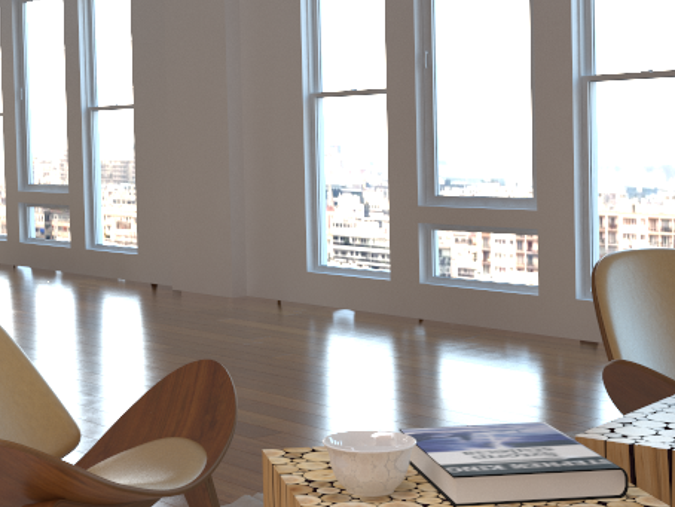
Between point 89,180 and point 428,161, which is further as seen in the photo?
point 89,180

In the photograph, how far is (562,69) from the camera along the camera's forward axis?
688cm

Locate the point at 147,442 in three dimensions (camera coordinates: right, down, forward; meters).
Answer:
(-0.45, 0.45, 3.15)

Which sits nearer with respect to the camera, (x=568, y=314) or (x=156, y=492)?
(x=156, y=492)

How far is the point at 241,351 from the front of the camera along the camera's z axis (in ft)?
21.9

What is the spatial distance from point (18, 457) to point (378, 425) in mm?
2623

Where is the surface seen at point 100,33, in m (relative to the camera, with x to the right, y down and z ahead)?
(-1.87, -1.74, 10.23)

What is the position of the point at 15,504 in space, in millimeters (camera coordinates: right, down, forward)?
(-669, 525, 2714)

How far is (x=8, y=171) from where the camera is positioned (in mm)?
11267

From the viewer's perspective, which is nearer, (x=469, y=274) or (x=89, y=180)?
(x=469, y=274)

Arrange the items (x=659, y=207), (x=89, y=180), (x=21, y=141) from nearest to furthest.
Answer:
1. (x=659, y=207)
2. (x=89, y=180)
3. (x=21, y=141)

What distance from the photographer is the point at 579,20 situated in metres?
6.85

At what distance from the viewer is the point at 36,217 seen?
11.1 metres

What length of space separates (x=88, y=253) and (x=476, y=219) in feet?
13.3

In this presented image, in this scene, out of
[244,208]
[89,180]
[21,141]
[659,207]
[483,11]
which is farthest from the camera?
[21,141]

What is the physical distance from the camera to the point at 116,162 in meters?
10.1

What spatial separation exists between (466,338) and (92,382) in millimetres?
2114

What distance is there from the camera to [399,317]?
783 centimetres

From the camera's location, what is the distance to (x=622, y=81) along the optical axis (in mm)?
6729

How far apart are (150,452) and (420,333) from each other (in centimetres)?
423

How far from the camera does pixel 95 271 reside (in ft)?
33.9

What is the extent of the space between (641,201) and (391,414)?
2.16m

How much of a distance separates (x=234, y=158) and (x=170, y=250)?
1.11 meters
